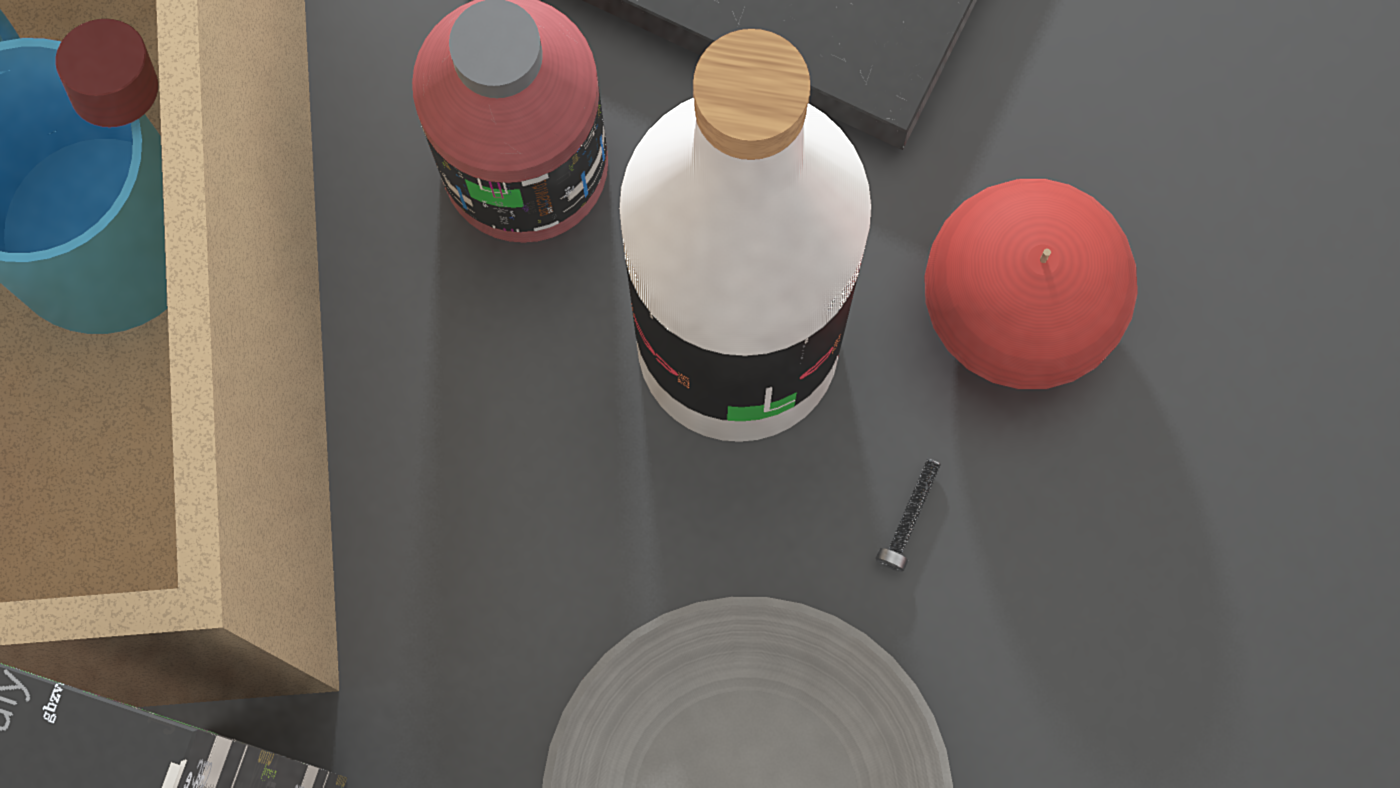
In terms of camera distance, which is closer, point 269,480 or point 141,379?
point 269,480

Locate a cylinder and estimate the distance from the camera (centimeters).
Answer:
(107,72), 80.5 centimeters

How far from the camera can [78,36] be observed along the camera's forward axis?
0.81 meters

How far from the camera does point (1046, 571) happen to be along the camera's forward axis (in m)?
0.91

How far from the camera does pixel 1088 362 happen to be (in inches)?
34.51

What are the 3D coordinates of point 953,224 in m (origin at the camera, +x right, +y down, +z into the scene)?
(0.091, -0.061, 0.881)

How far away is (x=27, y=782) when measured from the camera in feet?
2.06

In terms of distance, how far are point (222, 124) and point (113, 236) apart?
0.10 m

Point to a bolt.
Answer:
[908, 519]

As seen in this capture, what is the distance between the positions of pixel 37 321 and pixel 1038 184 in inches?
14.82

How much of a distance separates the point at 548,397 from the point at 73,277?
0.18m

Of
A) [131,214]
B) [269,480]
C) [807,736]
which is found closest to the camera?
[269,480]

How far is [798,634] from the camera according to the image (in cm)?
88.5

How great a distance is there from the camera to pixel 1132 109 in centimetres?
94.3

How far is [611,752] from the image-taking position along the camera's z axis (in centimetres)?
88.5

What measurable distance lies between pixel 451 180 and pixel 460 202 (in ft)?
0.09

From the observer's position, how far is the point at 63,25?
3.111 ft

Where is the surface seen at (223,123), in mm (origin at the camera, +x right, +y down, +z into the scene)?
(-145, -83, 750)

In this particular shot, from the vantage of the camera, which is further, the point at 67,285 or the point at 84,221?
the point at 84,221
